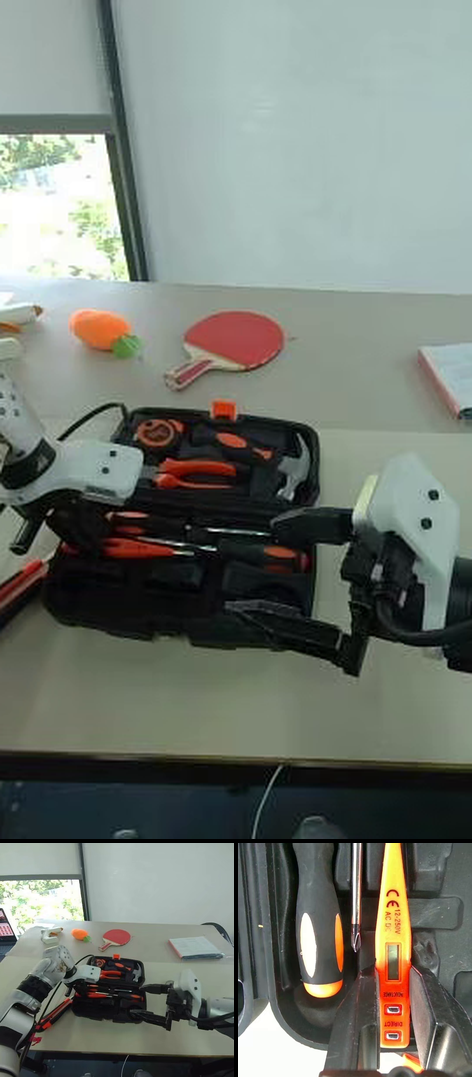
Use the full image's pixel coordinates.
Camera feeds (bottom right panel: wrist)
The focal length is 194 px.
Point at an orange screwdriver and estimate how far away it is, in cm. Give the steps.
Location: (389, 940)
Opposite edges: (375, 945), (411, 945)
Span in pixels = 411 - 375 = 36 px
Actual span ≈ 1.7 cm
Distance = focal length * actual span / span in pixels = 194 * 1.7 / 36 = 9.2 cm
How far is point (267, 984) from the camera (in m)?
0.094
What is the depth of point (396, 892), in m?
0.087
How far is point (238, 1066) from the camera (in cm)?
12.6
